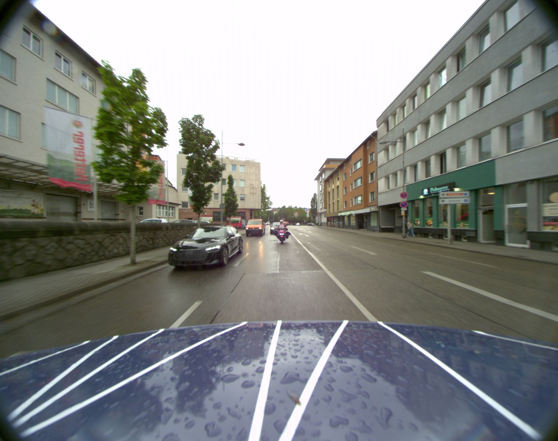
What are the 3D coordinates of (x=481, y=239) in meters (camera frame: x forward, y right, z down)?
(12.69, 13.05, 1.09)

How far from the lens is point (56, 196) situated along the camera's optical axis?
17789 mm

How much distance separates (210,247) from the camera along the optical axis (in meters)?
6.57

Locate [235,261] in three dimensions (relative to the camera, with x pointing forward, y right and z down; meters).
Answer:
(8.37, -1.89, 1.67)

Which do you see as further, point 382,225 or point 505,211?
point 382,225

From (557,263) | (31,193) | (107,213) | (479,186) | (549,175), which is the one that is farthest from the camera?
(107,213)

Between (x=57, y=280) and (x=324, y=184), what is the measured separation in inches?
2037

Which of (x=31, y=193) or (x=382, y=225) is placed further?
(x=382, y=225)

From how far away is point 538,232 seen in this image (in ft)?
31.9

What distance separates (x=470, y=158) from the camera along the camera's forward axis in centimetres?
1287

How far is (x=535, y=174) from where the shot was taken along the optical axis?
31.5 ft

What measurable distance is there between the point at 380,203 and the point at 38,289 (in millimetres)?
27480

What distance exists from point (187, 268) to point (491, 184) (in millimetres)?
16810

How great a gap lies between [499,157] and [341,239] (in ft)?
35.0

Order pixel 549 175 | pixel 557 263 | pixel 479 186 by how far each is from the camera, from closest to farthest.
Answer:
pixel 557 263
pixel 549 175
pixel 479 186

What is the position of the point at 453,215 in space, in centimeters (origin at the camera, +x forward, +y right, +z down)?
(1443, 1277, -51)

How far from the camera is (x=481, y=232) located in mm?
12689

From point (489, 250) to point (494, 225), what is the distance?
6.31 feet

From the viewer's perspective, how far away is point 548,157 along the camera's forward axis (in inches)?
359

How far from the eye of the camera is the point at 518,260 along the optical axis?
848cm

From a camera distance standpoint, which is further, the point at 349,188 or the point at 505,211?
the point at 349,188

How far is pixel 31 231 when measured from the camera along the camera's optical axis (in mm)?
5676

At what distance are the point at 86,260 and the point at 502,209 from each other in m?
20.4
